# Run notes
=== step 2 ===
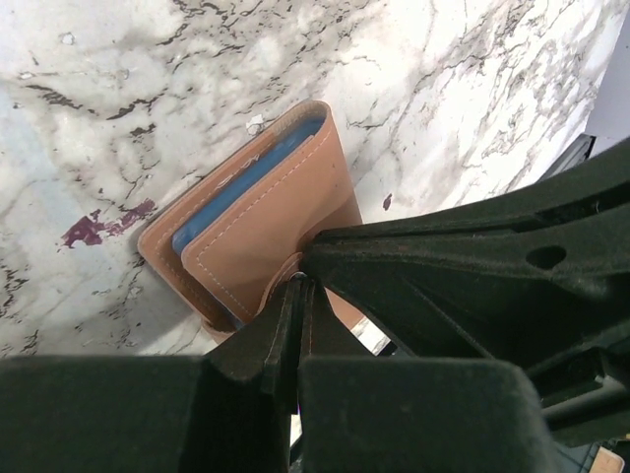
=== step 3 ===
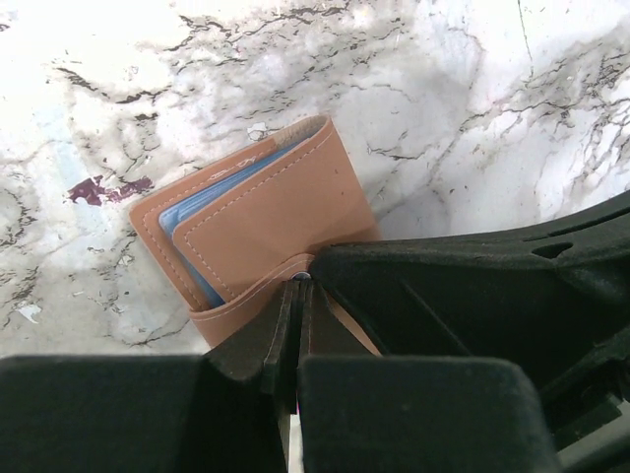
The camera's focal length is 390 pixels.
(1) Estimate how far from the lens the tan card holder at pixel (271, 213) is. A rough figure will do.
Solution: approx. 14 centimeters
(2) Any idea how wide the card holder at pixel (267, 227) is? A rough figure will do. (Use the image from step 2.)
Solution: approx. 4 centimeters
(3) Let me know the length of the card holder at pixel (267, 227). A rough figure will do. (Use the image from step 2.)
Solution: approx. 7 centimeters
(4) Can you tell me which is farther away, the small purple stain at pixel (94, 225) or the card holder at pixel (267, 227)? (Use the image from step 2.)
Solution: the card holder
